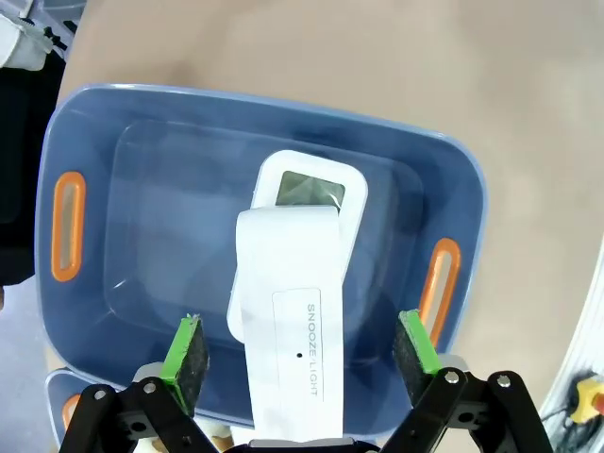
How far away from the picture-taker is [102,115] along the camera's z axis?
20.6 cm

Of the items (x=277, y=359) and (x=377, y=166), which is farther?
(x=377, y=166)

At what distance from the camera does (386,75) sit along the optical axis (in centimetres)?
26.0

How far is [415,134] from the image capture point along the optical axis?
0.179 m

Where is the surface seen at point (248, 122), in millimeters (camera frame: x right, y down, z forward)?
(-36, -75, 224)

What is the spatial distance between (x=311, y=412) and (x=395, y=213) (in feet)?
0.563

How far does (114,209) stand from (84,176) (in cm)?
5.0

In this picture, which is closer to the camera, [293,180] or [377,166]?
[293,180]

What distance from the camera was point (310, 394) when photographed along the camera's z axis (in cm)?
15.9

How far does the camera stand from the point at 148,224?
268 mm

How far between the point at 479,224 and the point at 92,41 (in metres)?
0.359

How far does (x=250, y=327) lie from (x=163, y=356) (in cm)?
14.4

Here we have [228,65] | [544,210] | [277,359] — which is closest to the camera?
[277,359]

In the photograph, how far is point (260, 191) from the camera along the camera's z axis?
218mm

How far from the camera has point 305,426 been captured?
0.162 metres

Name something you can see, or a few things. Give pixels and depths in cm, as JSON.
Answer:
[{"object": "basket", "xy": [142, 124], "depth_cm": 25.5}]

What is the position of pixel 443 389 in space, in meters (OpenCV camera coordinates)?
(0.043, 0.047, 0.090)

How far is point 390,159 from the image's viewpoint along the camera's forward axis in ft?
0.871
